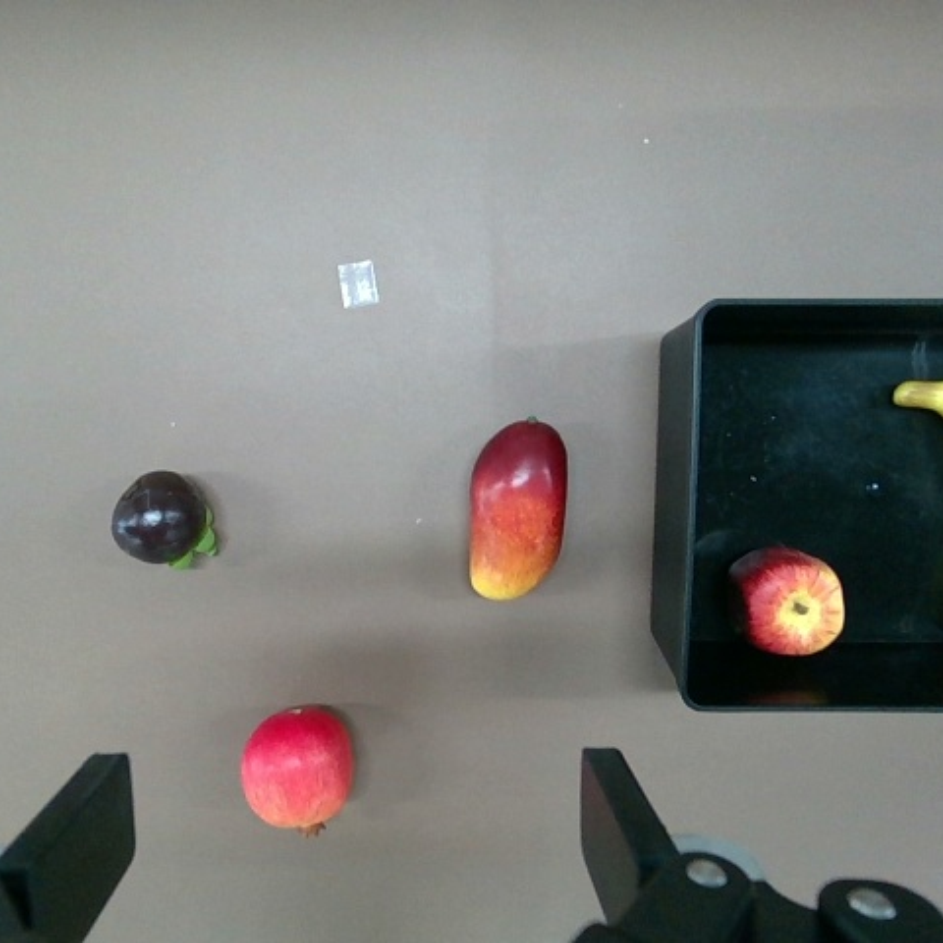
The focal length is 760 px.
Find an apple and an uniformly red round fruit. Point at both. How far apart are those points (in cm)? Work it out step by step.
Apple: at (788, 594), depth ≈ 47.9 cm
Uniformly red round fruit: at (299, 755), depth ≈ 50.2 cm
Difference across the image ≈ 33.1 cm
Depth difference = 50.2 − 47.9 = 2.3 cm
Straight-line distance = √(difference across the image² + depth difference²) = √(33.1² + 2.3²) = 33.2 cm
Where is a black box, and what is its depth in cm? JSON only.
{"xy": [784, 443], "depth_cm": 53.0}
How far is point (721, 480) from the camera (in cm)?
53.4
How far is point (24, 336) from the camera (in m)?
0.536
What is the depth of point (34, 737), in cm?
57.2
